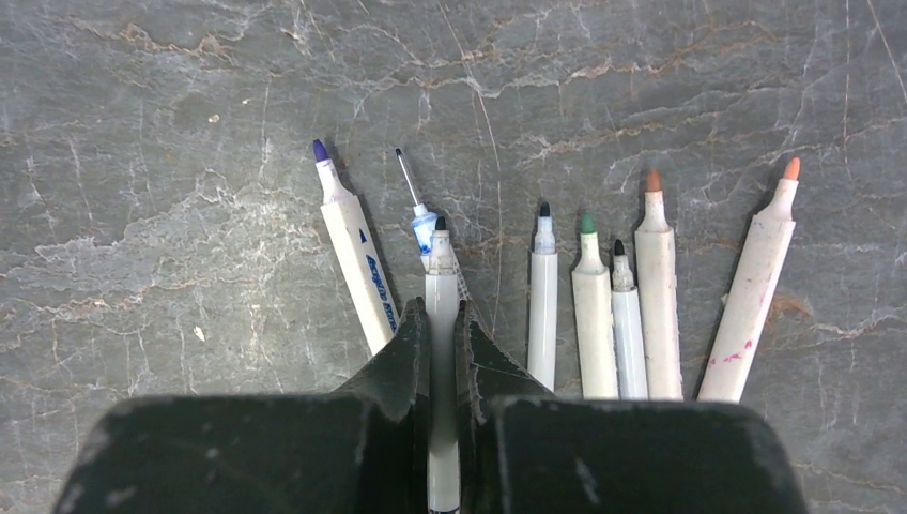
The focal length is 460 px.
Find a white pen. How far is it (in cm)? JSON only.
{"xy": [625, 297], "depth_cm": 15.8}
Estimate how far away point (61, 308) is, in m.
0.161
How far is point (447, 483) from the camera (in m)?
0.112
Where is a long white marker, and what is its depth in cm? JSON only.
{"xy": [341, 209], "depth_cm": 15.0}
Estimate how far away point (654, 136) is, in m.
0.156
